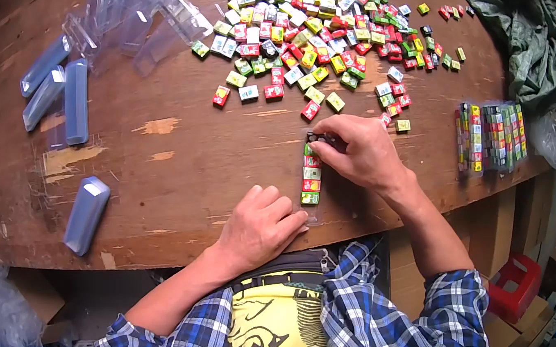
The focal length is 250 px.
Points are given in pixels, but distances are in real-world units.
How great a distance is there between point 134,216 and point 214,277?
0.157 metres

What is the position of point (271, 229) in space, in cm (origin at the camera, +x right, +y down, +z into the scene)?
(-0.8, 6.7, 29.9)

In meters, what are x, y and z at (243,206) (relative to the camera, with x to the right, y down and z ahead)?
(-0.044, 0.042, 0.321)

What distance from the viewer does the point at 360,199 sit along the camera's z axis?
37.1cm

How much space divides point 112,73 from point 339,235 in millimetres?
441

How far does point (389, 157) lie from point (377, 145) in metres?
0.025

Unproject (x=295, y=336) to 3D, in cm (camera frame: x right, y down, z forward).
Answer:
(2.2, 18.0, 23.7)

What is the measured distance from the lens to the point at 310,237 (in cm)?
37.6

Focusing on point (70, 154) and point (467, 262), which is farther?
point (70, 154)

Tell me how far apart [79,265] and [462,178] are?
74.6 centimetres

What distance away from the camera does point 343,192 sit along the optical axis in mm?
369

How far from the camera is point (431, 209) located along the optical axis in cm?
28.8

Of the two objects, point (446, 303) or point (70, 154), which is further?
point (70, 154)

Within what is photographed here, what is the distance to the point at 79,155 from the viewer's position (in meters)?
0.315

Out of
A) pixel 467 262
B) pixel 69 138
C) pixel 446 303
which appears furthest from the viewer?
pixel 69 138

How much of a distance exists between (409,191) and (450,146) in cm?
20.0

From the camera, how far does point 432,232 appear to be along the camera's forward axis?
28.0 cm

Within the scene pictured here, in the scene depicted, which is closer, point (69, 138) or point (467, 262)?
point (467, 262)

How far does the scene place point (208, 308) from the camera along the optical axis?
24.0cm

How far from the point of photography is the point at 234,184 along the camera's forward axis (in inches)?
13.92

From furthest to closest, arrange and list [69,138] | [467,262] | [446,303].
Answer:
[69,138] → [467,262] → [446,303]

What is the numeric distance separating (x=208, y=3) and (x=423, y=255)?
1.600 feet

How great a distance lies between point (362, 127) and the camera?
276 mm
